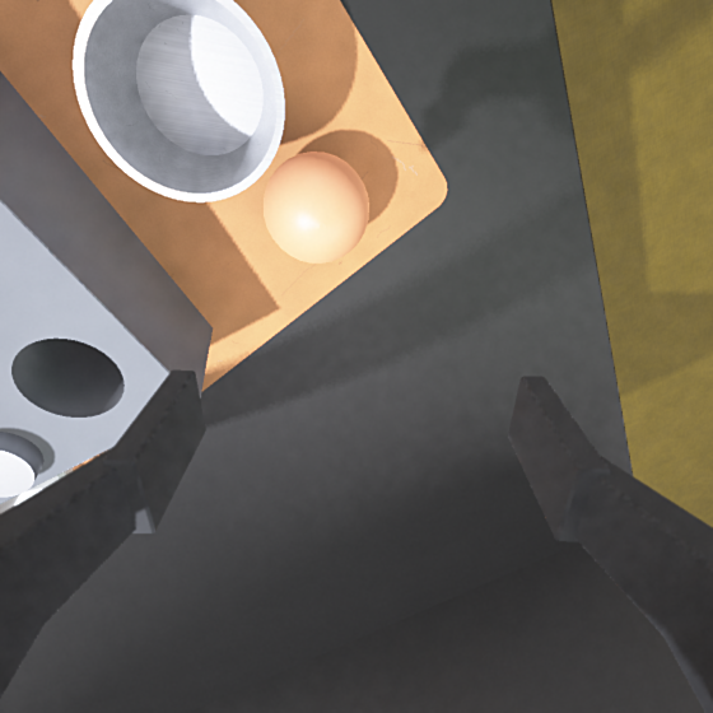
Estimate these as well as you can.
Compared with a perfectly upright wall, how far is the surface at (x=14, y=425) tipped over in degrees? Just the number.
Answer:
90
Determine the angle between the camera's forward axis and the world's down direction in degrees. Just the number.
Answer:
36
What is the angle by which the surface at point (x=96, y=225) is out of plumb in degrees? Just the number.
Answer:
0
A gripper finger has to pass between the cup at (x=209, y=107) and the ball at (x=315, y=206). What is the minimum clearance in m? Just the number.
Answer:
0.011
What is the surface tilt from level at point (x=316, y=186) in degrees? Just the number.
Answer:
38
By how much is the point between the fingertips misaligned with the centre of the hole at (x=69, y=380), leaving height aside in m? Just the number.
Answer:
0.134
